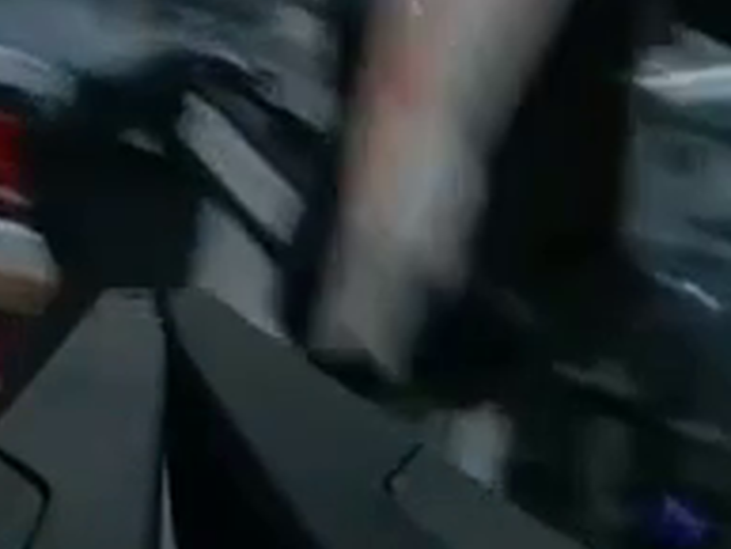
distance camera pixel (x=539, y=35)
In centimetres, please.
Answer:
about 33.3 centimetres
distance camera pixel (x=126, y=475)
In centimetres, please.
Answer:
about 7.1 centimetres
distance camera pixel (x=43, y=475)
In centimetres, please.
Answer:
about 6.9 centimetres
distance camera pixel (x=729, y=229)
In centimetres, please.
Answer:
about 531.2 centimetres
